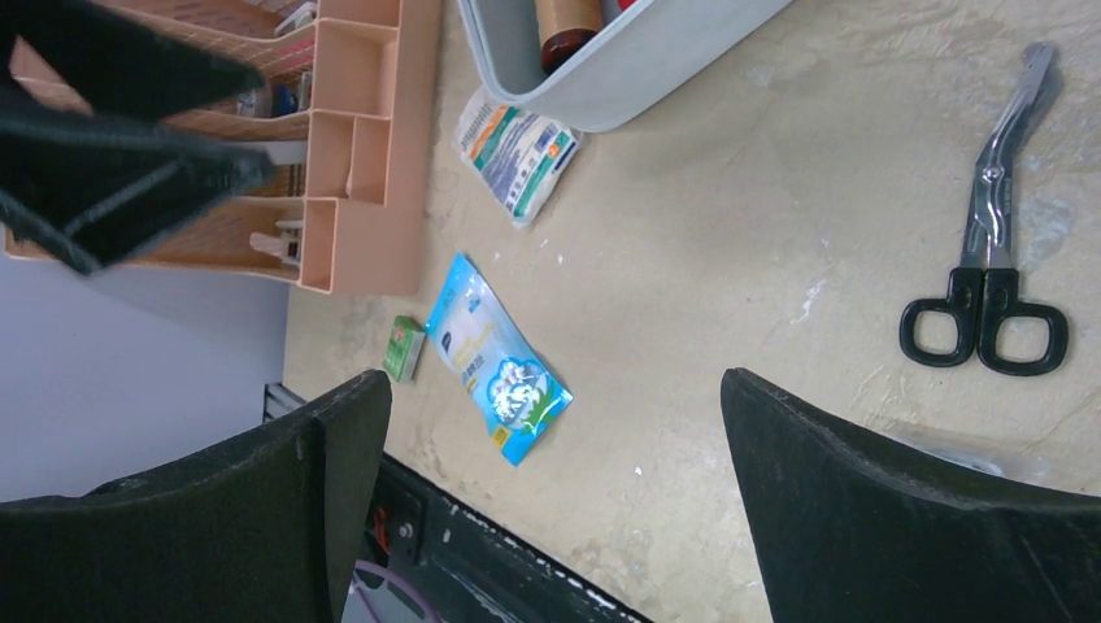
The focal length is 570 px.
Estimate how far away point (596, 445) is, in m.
0.411
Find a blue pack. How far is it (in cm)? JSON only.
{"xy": [521, 396], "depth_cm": 44.1}
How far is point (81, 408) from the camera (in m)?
0.645
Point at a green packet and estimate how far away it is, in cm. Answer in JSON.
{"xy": [407, 334], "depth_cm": 54.1}
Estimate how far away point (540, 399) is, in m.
0.432
